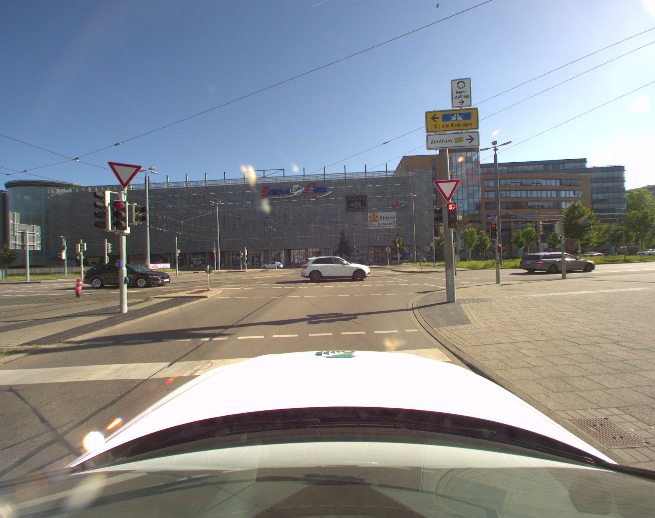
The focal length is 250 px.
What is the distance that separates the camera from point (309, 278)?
50.9ft

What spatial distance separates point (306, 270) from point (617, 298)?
1296 cm

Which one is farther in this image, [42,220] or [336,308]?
[42,220]

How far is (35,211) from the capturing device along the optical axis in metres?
66.5

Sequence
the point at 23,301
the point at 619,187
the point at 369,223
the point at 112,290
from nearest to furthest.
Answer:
1. the point at 23,301
2. the point at 112,290
3. the point at 369,223
4. the point at 619,187

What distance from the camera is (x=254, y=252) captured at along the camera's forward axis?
64469 mm

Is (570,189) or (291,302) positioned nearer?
(291,302)

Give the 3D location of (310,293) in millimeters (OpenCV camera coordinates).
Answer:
(-946, 1564, 10710)

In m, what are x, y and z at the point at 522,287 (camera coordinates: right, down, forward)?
(8.25, 1.27, 10.64)

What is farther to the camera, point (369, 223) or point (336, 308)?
point (369, 223)

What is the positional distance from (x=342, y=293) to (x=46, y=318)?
9.08 m

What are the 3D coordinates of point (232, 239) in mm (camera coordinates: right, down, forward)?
(-26034, -4575, 64296)

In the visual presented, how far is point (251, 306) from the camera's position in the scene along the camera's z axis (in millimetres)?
7950

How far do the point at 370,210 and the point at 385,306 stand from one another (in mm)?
56645

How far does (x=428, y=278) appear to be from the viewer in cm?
1640

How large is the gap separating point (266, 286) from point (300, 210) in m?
57.8

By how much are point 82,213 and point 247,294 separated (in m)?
86.0

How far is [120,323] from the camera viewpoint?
593cm

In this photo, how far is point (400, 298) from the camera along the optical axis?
930 cm

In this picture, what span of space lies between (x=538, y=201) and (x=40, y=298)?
9082cm

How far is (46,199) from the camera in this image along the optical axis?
221 feet

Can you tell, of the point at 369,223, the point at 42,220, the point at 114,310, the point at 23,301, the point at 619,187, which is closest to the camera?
the point at 114,310

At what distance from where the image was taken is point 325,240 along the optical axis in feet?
206
